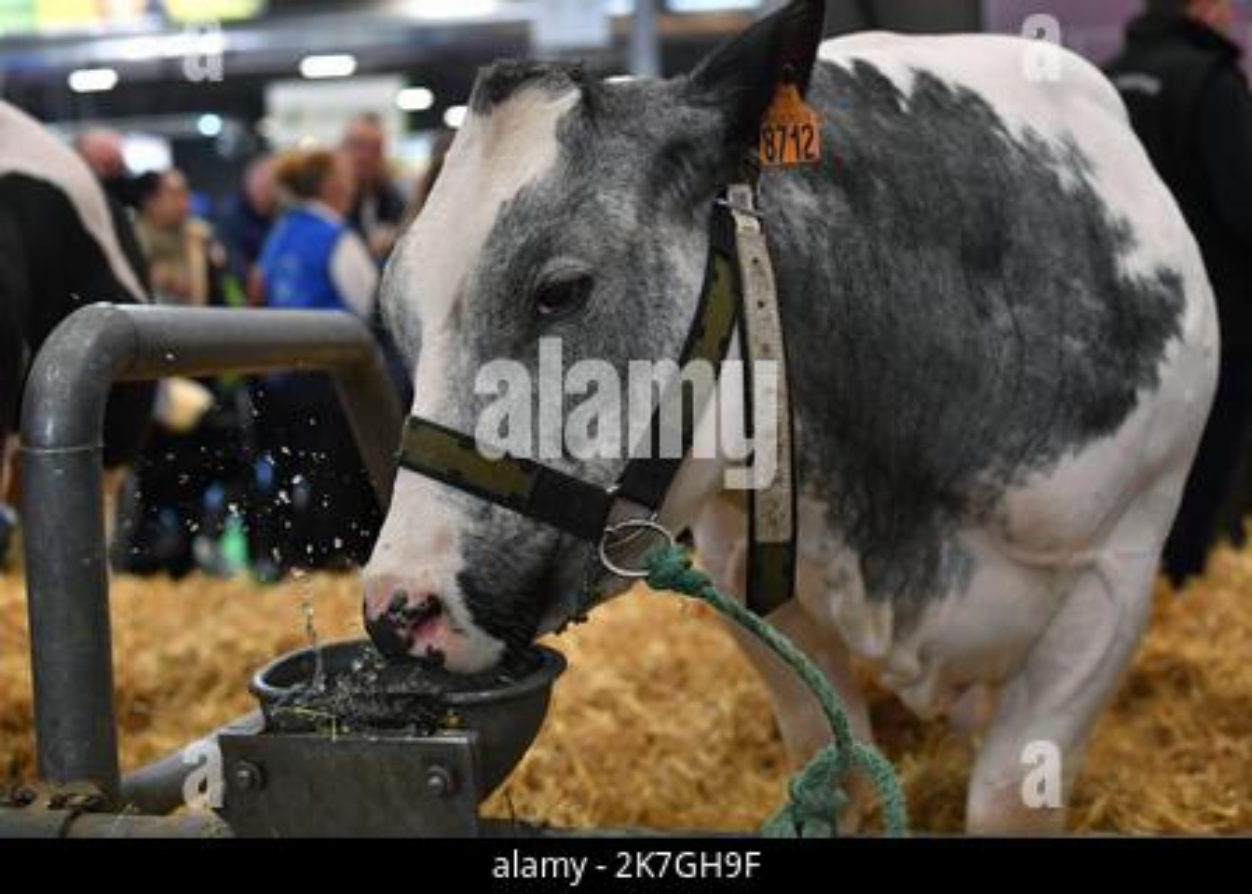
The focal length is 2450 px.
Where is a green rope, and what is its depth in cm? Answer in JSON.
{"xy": [831, 761], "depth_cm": 220.1}
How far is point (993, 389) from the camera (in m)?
2.730
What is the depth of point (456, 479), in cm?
231.0
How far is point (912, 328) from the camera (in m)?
2.678
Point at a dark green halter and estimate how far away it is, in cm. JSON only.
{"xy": [638, 473], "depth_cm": 240.1}
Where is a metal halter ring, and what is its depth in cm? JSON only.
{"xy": [627, 540], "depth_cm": 242.2}
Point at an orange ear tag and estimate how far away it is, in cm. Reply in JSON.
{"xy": [789, 132], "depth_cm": 248.5}
